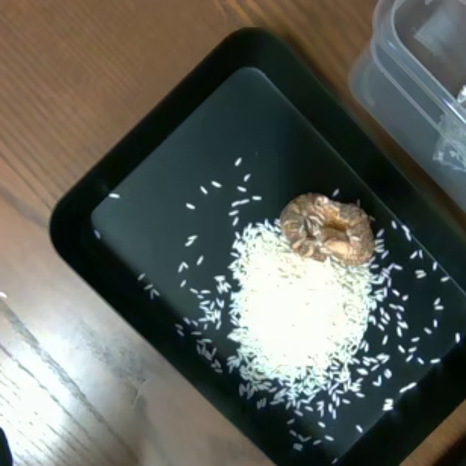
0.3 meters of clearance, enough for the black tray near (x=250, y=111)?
yep
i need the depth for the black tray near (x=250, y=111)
0.331 meters
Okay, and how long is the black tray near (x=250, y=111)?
0.279 meters
